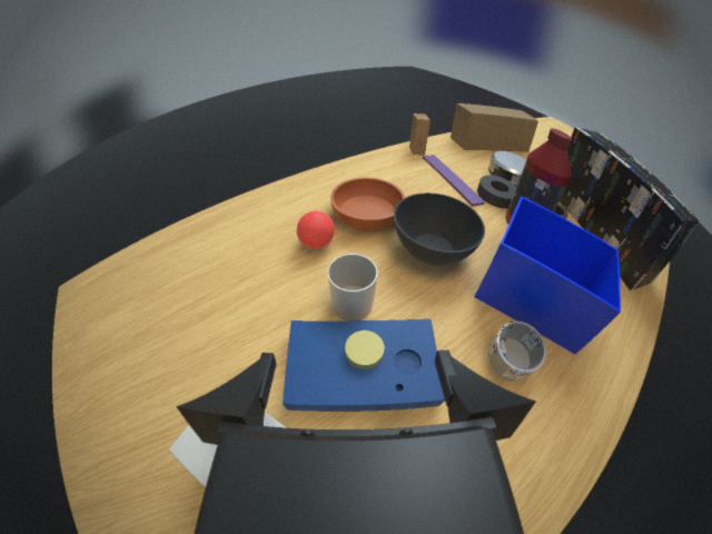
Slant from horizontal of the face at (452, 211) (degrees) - 68 degrees
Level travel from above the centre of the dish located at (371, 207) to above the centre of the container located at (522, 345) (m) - 0.245 meters
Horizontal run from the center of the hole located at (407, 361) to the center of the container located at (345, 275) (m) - 0.083 meters
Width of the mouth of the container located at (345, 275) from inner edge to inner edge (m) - 0.040 meters
